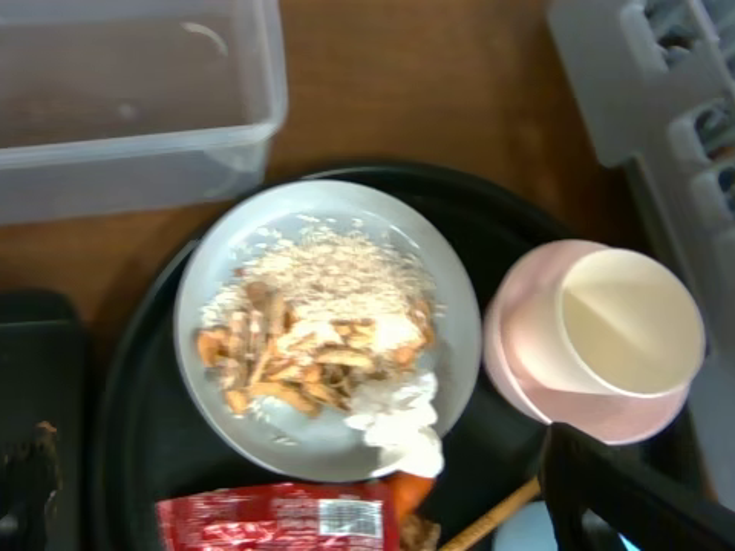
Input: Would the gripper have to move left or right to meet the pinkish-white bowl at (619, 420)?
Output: Right
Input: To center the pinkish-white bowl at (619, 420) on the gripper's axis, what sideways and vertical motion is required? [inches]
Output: Right 7.4 in, down 5.2 in
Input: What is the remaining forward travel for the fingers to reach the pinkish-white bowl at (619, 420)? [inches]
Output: 6.0 in
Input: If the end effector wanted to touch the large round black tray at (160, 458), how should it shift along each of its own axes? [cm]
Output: Left 8.2 cm, down 15.0 cm, forward 14.1 cm
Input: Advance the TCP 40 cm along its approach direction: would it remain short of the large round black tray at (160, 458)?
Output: No
